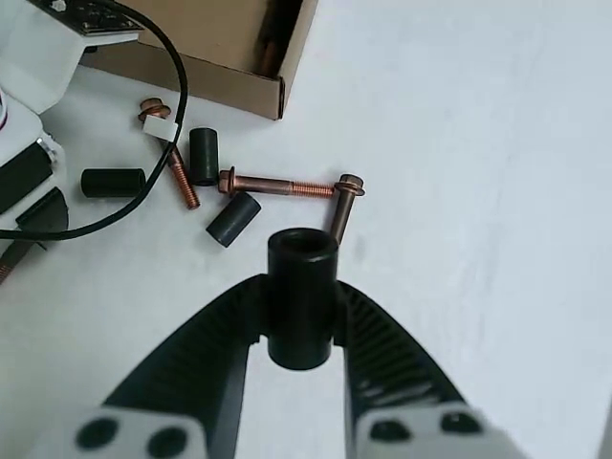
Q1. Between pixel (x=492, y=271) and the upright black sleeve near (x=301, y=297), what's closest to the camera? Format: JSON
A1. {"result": "upright black sleeve near (x=301, y=297)"}

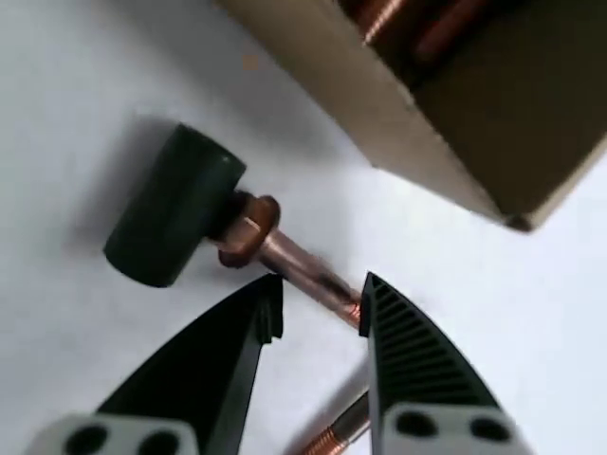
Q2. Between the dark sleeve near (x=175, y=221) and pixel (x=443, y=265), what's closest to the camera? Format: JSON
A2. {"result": "dark sleeve near (x=175, y=221)"}

